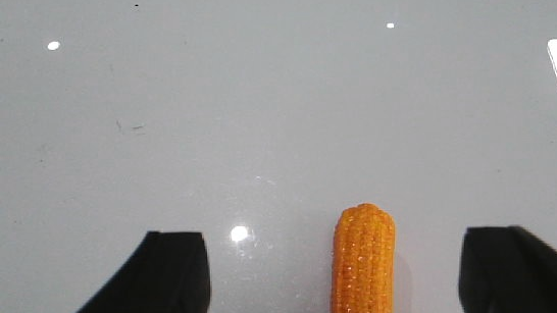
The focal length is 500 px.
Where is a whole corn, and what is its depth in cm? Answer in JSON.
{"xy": [363, 239], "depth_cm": 36.2}
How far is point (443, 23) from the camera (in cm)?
59.4
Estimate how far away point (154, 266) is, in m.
0.10
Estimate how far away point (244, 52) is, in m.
0.58
